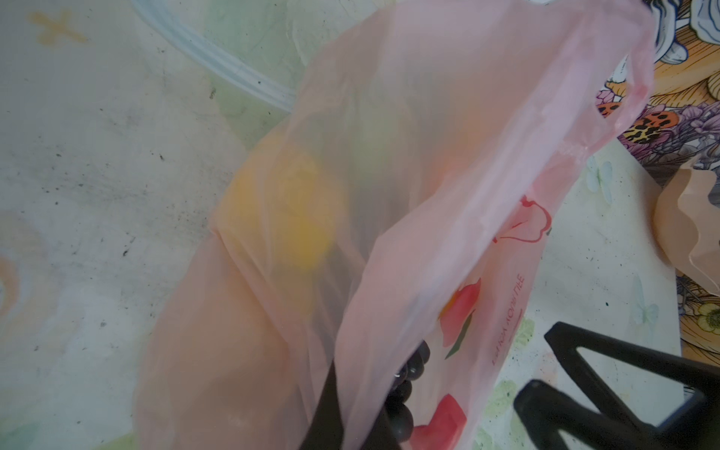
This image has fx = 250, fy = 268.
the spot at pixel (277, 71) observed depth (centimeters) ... 19.6
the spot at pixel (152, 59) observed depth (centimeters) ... 16.0
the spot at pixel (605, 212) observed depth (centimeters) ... 42.3
